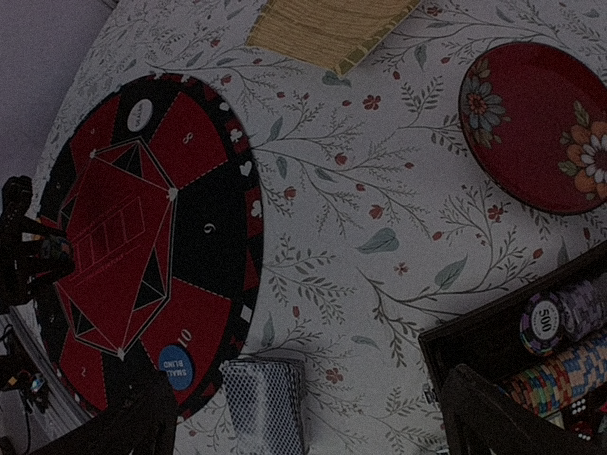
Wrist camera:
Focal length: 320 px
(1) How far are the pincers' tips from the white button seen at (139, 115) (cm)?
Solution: 40.5 centimeters
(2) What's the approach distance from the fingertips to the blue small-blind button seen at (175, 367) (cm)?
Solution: 13.8 centimeters
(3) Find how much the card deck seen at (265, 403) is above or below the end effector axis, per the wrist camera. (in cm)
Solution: down 13.6 centimeters
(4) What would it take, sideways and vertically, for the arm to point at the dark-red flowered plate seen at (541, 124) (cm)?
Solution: right 19.4 centimeters and up 7.4 centimeters
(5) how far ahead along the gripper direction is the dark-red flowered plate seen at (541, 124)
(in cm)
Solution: 16.1 centimeters
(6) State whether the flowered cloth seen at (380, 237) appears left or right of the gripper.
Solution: right
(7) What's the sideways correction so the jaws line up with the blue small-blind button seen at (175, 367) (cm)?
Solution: left 13.1 centimeters
